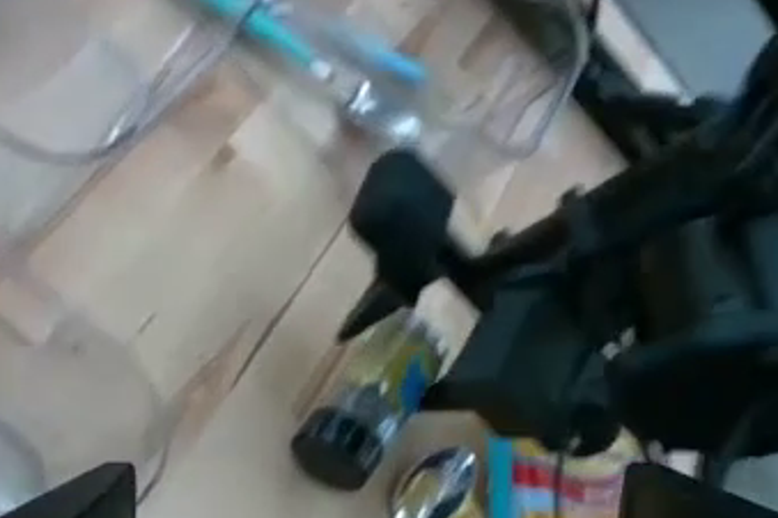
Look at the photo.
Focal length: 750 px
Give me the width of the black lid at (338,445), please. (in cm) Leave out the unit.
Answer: 4.3
